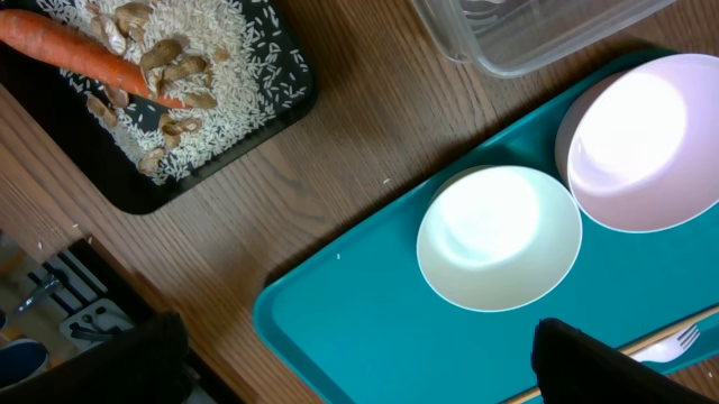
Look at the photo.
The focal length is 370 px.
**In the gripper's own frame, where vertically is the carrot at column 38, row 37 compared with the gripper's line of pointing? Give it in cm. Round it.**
7 up

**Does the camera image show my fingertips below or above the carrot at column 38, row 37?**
below

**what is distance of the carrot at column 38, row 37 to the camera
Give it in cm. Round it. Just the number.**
24

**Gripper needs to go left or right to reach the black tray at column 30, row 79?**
left

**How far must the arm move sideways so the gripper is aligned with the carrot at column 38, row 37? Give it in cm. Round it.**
22 left

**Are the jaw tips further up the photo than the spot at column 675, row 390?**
yes

